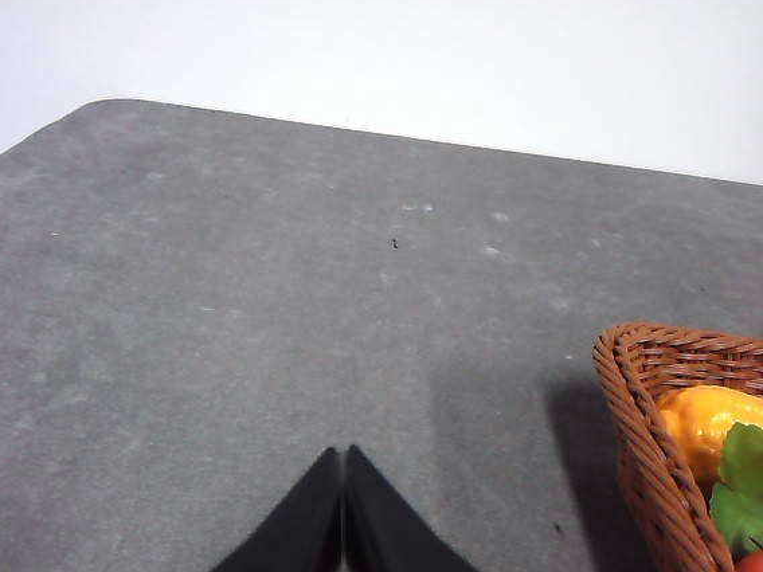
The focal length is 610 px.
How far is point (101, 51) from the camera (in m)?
0.703
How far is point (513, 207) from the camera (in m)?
0.587
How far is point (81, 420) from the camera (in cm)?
29.0
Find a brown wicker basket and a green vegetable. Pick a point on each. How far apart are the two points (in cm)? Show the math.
Brown wicker basket: pixel (657, 496), depth ≈ 20.8 cm
Green vegetable: pixel (738, 497), depth ≈ 22.3 cm
Difference across the image ≈ 3.7 cm
Depth difference = 22.3 − 20.8 = 1.5 cm
Total distance = √(difference across the image² + depth difference²) = √(3.7² + 1.5²) = 4.0 cm
